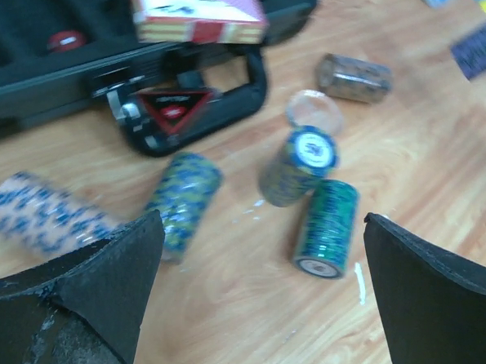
How far left/right must the TCP travel to sit in line with the teal roll at x=322, y=252, in inches? Use a full sentence. Answer: In the left-right direction, the teal roll at x=322, y=252 is displaced from the claw by 1.6 inches right.
How far in the gripper's pointing direction does the teal roll at x=322, y=252 lie beyond the fingertips, in inches? Use a full sentence. Answer: Along where the gripper points, the separation between its tips and the teal roll at x=322, y=252 is 1.4 inches.
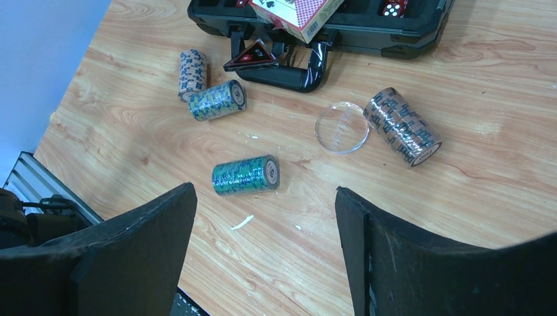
How far left/right must the TCP travel to sit in line with the green roll at x=248, y=176, in inches? Use a full sentence. Answer: In the left-right direction, the green roll at x=248, y=176 is displaced from the claw by 0.9 inches left.
How far in the gripper's pointing direction does the green roll at x=248, y=176 lie beyond the fingertips, in inches? Use a full sentence. Answer: Along where the gripper points, the separation between its tips and the green roll at x=248, y=176 is 3.8 inches.
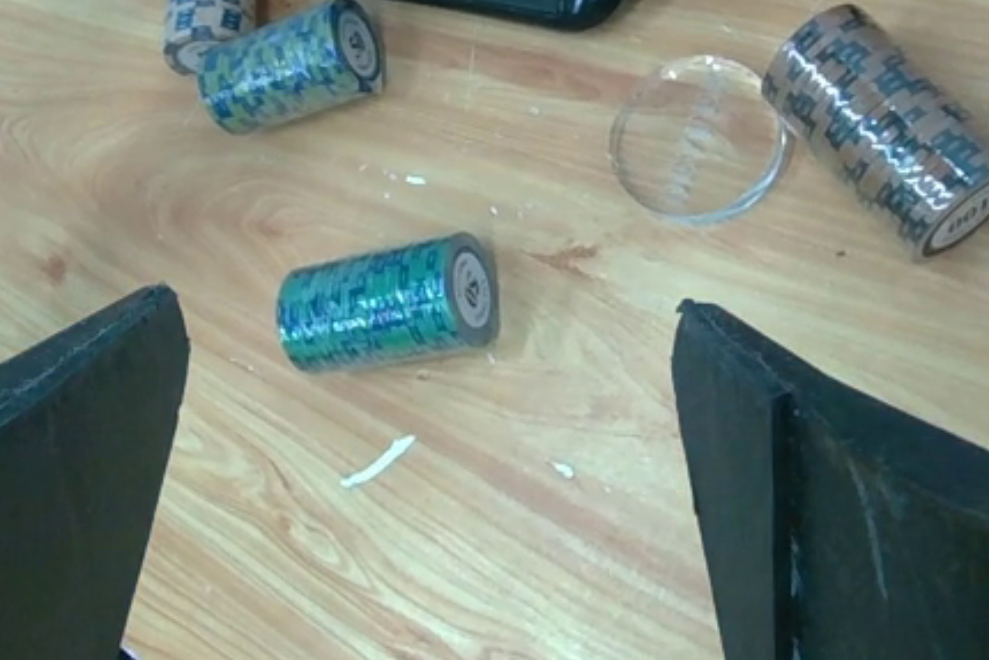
How far left/right must the TCP travel to sit in line with the green roll at x=396, y=304, in inches? Use a full sentence. Answer: In the left-right direction, the green roll at x=396, y=304 is displaced from the claw by 0.6 inches left.
How far in the gripper's pointing direction does the green roll at x=396, y=304 lie beyond the fingertips, in inches? Use a full sentence. Answer: Along where the gripper points, the separation between its tips and the green roll at x=396, y=304 is 3.8 inches.
